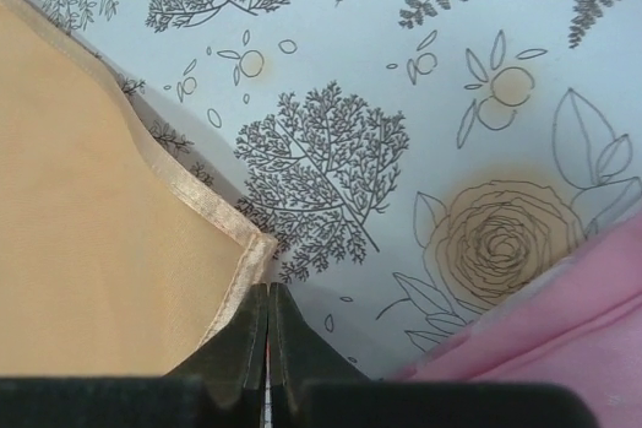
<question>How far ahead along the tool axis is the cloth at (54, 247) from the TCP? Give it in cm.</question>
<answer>4.4 cm.</answer>
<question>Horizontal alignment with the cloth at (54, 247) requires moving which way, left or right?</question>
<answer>Left.</answer>
